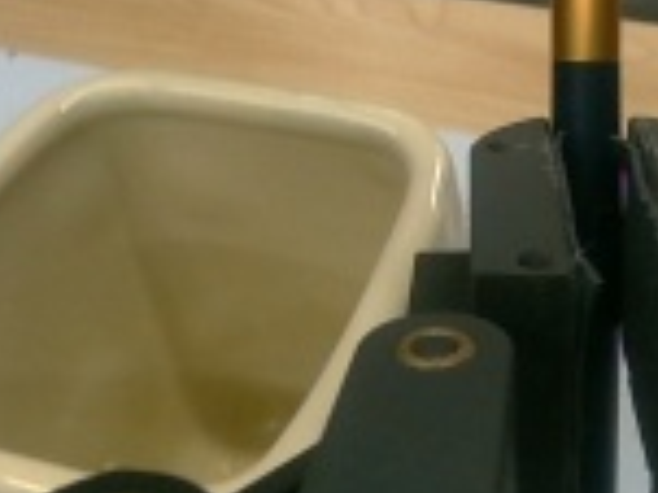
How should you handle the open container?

Gently, avoiding knocks to its rim.

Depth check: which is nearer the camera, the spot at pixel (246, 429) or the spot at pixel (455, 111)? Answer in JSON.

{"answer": "spot at pixel (246, 429)"}

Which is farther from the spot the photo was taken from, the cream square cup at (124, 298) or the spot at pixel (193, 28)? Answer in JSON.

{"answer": "spot at pixel (193, 28)"}

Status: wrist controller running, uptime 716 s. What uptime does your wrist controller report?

716 s

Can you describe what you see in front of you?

A glossy cream container with rounded corners and an open top sits beside black gripper parts, which are next to an upright black and gold rod, with a light wood-grain surface behind.

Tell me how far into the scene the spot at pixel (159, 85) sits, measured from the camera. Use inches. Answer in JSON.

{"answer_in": 7}

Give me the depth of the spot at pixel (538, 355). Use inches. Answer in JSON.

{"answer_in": 3}

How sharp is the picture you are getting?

It is rather soft and blurry, with little fine detail.

